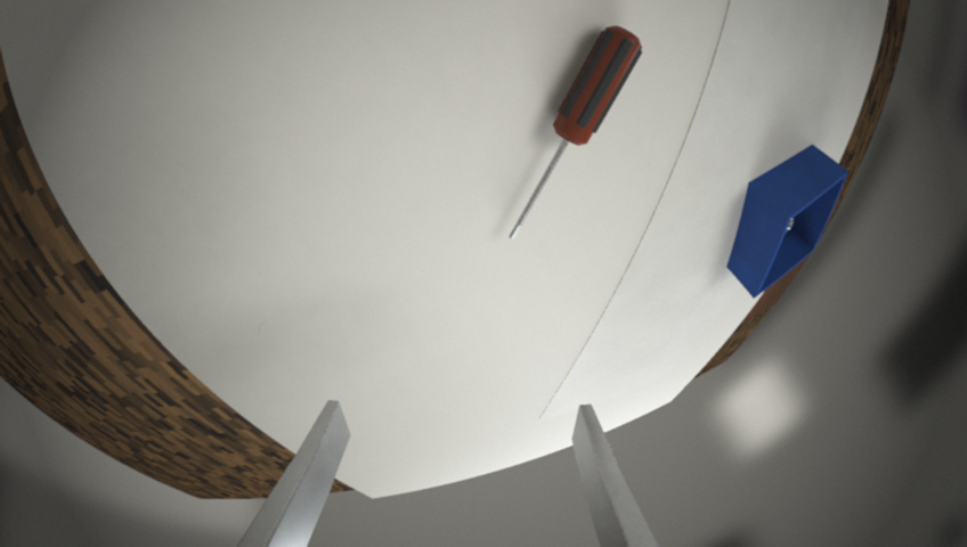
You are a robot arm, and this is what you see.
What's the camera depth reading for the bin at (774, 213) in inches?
9.0
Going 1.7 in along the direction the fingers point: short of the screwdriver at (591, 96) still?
Yes
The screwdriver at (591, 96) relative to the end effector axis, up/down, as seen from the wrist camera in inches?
up: 4.5
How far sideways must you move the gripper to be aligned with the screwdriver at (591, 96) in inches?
right: 2.3
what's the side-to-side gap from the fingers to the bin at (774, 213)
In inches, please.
right: 10.5
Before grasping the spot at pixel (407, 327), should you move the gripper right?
No
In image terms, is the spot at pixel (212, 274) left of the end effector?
Yes
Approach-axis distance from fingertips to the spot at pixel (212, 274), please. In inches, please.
2.6
